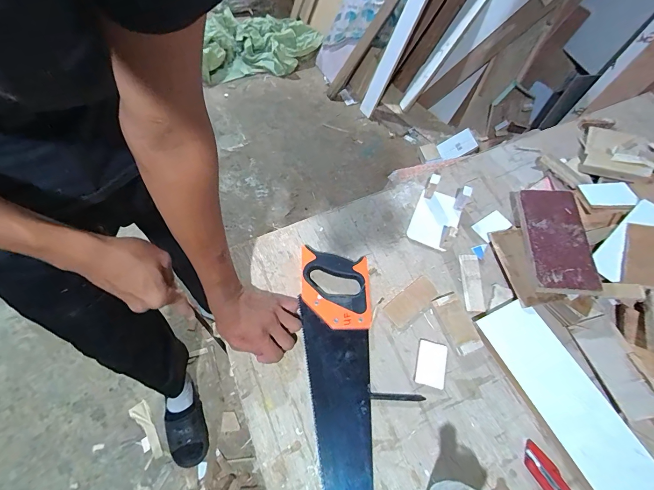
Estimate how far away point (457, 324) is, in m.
0.517
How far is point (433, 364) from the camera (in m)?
0.497
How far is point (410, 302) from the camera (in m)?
0.539
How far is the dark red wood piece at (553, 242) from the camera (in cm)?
55.5
